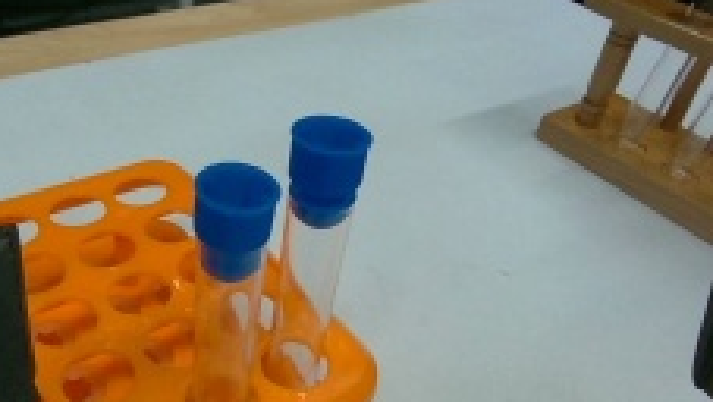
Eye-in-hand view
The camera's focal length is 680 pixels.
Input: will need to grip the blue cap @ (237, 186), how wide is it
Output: Somewhere near 1.4 cm.
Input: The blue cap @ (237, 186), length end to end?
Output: 2.2 cm.
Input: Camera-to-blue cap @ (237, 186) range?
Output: I'd say 13.0 cm.
